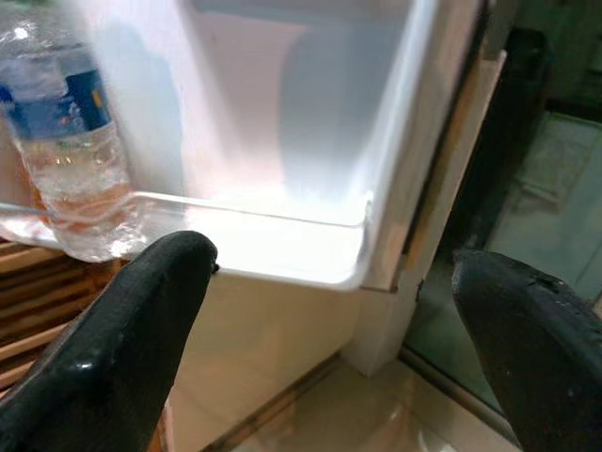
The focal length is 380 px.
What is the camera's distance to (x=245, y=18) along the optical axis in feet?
0.868

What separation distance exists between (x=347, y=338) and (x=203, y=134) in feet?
2.505

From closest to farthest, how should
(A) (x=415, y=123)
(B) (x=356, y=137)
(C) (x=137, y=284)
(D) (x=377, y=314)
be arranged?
(C) (x=137, y=284), (A) (x=415, y=123), (B) (x=356, y=137), (D) (x=377, y=314)

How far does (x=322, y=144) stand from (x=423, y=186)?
85mm

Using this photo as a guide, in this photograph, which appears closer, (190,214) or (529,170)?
(190,214)

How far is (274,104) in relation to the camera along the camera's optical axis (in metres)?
0.290

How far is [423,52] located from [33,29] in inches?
10.02

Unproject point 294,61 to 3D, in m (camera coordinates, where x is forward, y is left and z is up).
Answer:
(0.273, 0.004, 0.117)

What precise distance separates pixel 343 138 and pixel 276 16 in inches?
3.89

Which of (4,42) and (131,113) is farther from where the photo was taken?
(131,113)

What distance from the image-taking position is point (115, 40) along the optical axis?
282mm

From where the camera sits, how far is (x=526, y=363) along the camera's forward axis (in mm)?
72

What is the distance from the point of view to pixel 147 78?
293 millimetres

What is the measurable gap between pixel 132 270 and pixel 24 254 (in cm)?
42.2

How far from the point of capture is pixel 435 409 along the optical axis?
91.5cm

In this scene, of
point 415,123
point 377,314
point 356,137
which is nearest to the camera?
point 415,123

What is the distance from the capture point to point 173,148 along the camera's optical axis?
1.037 feet

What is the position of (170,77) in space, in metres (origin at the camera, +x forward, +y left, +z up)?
(0.291, 0.101, 0.112)

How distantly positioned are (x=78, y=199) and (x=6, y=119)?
0.070 meters

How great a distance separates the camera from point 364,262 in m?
0.290

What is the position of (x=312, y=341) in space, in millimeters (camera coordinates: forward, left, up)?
(853, -28, -268)

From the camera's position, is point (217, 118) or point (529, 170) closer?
point (217, 118)

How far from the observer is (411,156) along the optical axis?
25.7 centimetres
